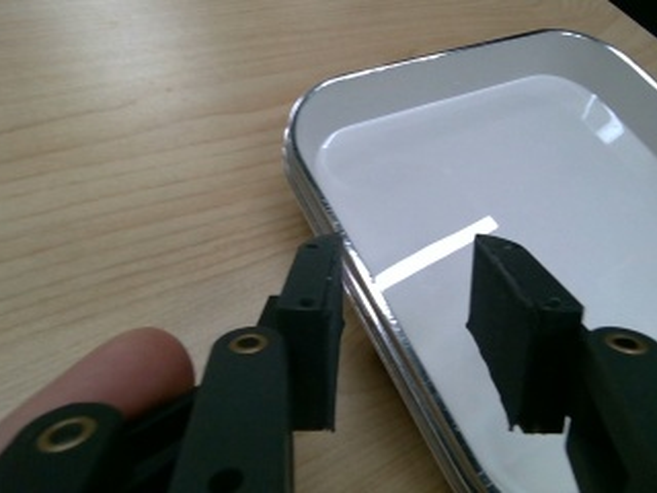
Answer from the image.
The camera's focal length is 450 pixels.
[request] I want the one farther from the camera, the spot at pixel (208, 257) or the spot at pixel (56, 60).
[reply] The spot at pixel (56, 60)
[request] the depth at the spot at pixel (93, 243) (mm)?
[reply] 141 mm
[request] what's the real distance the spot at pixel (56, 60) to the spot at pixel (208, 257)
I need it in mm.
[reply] 107 mm
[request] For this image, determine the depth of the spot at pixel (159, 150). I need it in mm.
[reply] 164 mm
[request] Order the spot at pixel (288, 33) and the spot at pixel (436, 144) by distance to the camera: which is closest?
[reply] The spot at pixel (436, 144)
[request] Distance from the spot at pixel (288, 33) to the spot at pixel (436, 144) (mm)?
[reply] 95 mm
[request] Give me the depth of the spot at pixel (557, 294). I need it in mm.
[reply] 70 mm
